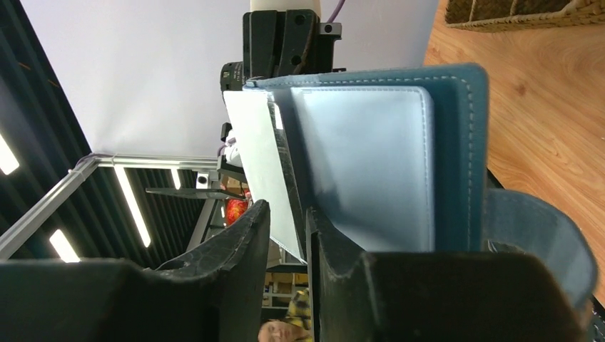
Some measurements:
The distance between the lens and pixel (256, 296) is 4.4 inches.
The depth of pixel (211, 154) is 37.5 inches.
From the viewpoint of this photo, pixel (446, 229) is 3.9 inches away.
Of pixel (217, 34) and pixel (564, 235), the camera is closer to pixel (564, 235).
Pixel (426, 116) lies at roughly 3.4 inches from the camera.
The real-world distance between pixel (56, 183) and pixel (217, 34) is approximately 89.1 inches.
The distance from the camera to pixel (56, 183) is 89.0 inches.
